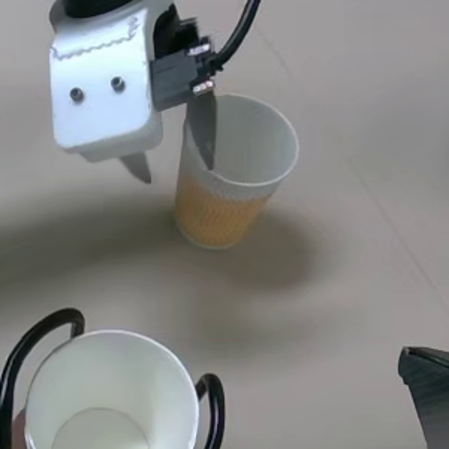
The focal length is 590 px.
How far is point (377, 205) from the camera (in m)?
0.479
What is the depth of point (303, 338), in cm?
41.2
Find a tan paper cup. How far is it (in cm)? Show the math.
Pixel: (219, 202)
Opposite edges: (180, 227), (268, 105)
Apparent span = √((268 − 180)² + (227 − 105)²) = 150 px
Actual span ≈ 10.0 cm
Depth = focal length × actual span / apparent span = 590 × 10.0 / 150 = 39.3 cm
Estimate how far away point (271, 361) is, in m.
0.400
